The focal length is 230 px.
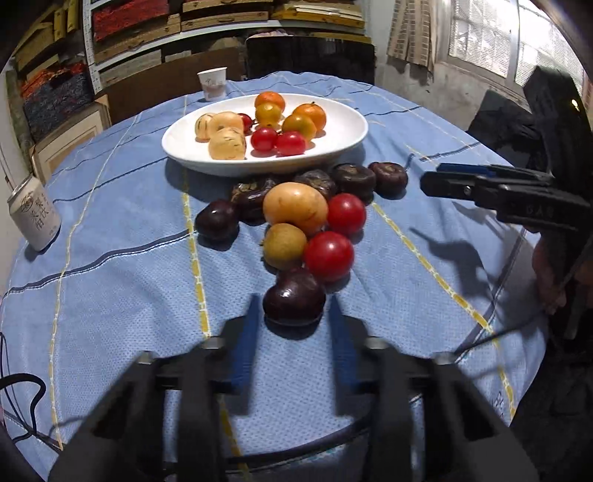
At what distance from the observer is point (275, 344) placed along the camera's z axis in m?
0.12

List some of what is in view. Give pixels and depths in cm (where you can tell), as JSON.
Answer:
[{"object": "dark chair", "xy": [309, 59]}, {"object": "white oval plate", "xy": [344, 122], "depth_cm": 28.0}, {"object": "yellow fruit", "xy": [295, 207], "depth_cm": 14.0}, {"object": "drink can", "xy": [34, 212]}, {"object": "dark chestnut", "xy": [294, 297], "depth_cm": 11.1}, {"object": "paper cup", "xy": [212, 84], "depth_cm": 42.7}]

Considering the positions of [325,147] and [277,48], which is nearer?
[325,147]

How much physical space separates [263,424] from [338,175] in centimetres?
18.6

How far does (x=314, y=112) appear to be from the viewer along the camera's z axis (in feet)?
0.81

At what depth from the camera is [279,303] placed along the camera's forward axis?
0.11 meters

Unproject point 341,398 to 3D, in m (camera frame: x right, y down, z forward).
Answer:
(0.025, 0.077, 0.094)

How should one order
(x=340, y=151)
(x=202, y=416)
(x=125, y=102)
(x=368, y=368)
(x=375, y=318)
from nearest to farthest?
(x=202, y=416)
(x=368, y=368)
(x=375, y=318)
(x=340, y=151)
(x=125, y=102)

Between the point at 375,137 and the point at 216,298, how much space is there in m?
0.28

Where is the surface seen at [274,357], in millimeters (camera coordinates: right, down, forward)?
(-10, 60, 111)

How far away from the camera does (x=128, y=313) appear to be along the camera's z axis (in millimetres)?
123

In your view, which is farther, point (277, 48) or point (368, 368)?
point (277, 48)

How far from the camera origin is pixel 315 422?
0.282ft

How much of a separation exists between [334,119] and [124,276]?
12.68 inches

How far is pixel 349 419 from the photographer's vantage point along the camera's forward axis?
85 millimetres

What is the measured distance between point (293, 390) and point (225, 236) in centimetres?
11.0

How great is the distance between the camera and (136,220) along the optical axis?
183mm

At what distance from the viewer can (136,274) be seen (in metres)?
0.14
